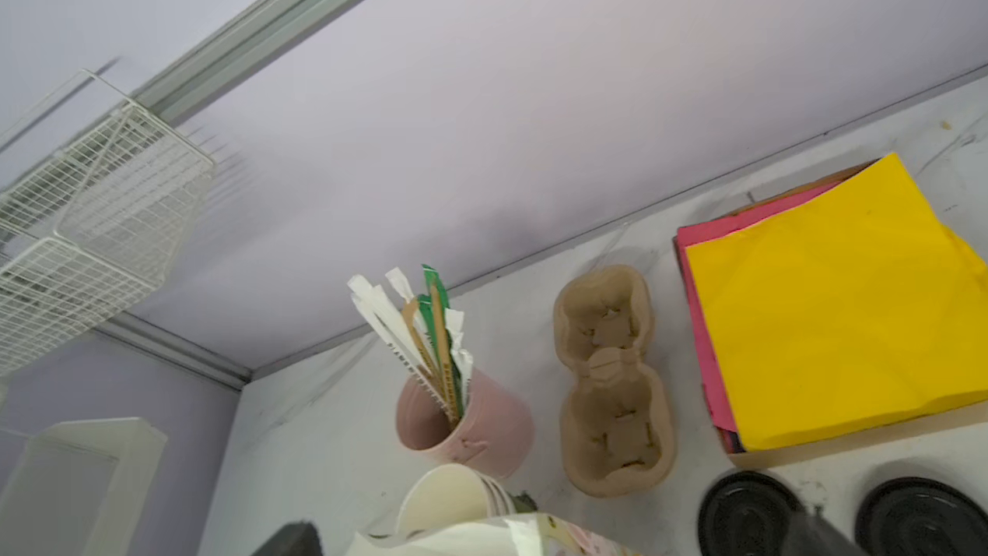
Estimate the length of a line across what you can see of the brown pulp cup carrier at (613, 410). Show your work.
True span: about 21.0 cm
Edges: (592, 271), (626, 494)
Span in pixels = sqrt((626 - 592)^2 + (494 - 271)^2) = 226 px
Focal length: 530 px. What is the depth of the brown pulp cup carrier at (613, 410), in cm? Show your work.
Depth = focal length * true span / span in pixels = 530 * 21.0 / 226 = 49.2 cm
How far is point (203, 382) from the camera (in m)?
0.845
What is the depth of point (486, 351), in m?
0.653
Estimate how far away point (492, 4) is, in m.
0.460
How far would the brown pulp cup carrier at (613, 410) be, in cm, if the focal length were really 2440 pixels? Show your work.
Depth = focal length * true span / span in pixels = 2440 * 21.0 / 226 = 226.7 cm
